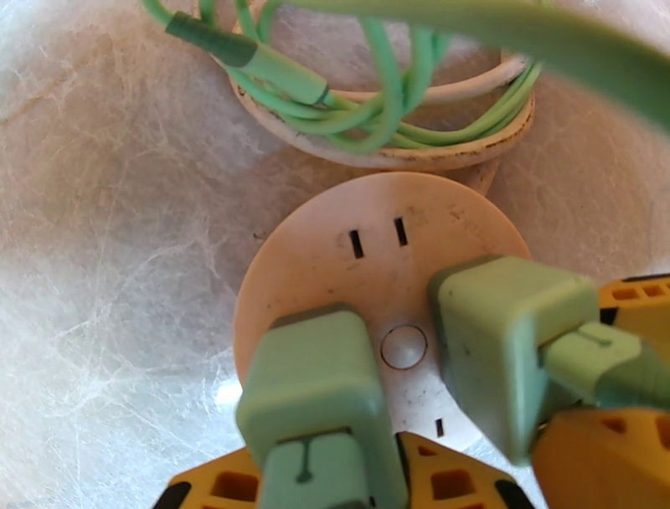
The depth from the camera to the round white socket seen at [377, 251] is 0.095 metres.
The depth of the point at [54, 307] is 0.116 metres.
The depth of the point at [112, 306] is 0.118 metres.
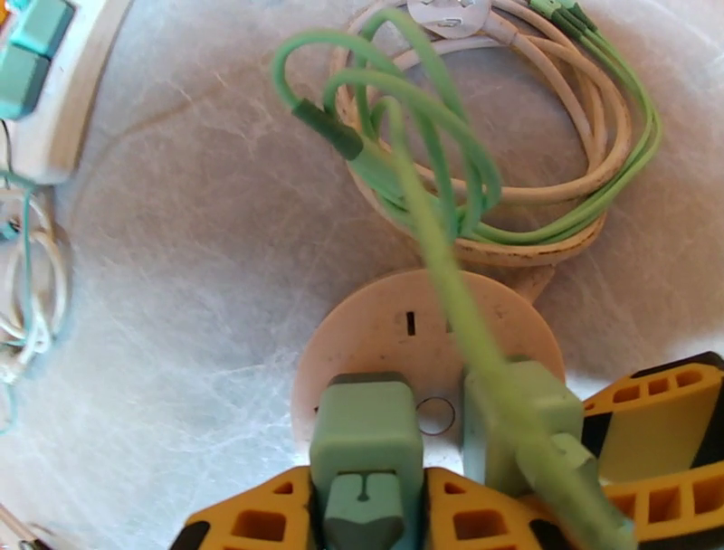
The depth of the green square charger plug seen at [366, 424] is 0.083 metres.
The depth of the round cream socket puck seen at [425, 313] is 0.122 metres.
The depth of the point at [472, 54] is 0.144 metres.
